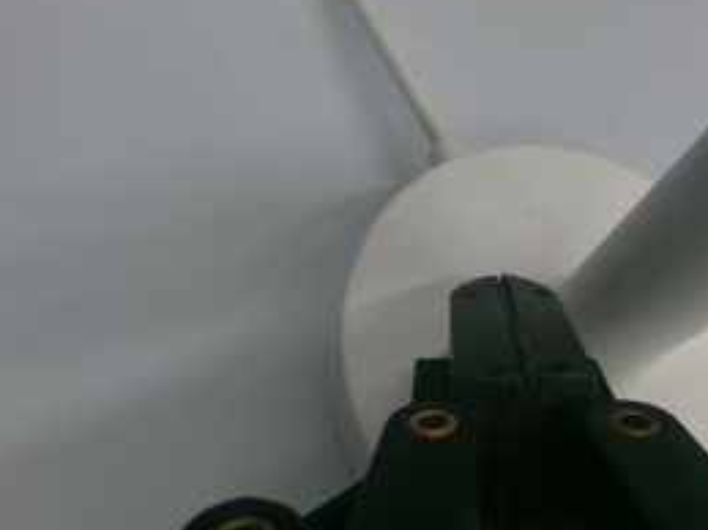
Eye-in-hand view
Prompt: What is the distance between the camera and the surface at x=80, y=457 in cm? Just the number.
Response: 13.1

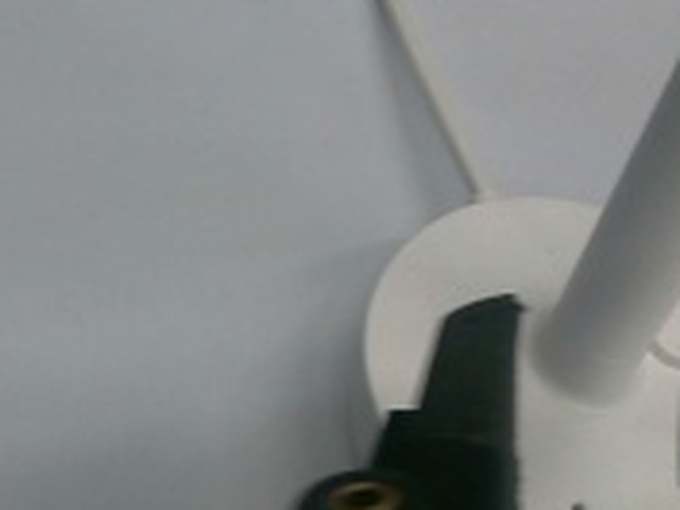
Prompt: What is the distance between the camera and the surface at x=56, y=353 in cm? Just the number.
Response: 21.1

